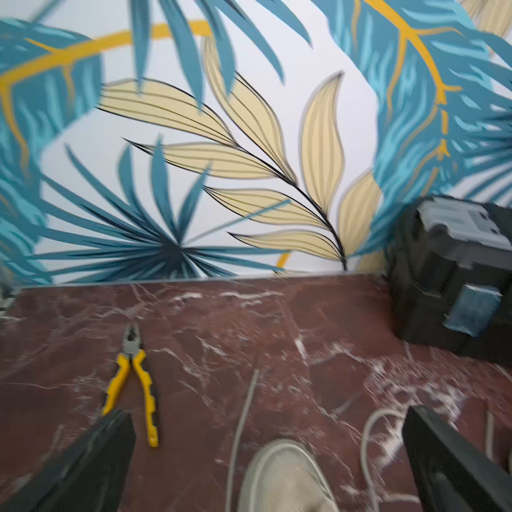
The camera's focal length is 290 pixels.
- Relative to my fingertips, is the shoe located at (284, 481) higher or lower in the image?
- lower
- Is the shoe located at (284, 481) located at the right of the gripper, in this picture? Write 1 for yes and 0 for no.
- 1
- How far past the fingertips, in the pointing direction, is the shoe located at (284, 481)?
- 3.6 inches
